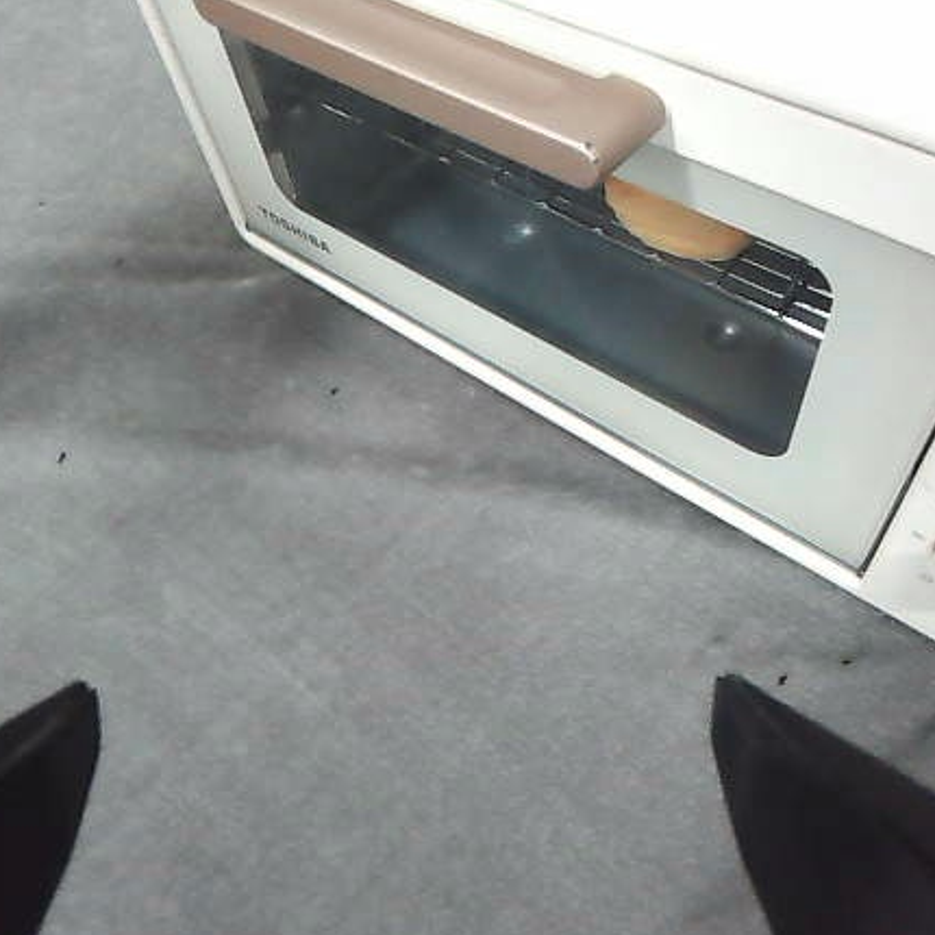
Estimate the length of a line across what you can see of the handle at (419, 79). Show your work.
Actual size ≈ 2.4 cm
Opposite edges: (408, 112), (440, 22)
Apparent size = sqrt((440 - 408)^2 + (112 - 22)^2) = 96 px
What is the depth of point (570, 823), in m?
0.324
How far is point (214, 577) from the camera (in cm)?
39.5
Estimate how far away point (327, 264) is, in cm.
43.3
